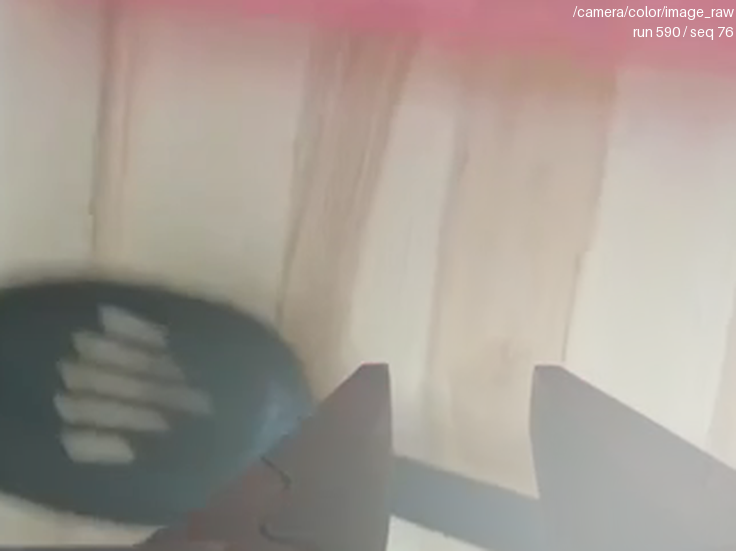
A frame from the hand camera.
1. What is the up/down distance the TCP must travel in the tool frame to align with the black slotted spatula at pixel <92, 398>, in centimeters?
5.0 centimetres down
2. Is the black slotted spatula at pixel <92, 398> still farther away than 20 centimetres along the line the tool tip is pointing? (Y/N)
N
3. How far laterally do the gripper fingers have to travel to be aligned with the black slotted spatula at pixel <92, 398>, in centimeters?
9.5 centimetres to the left
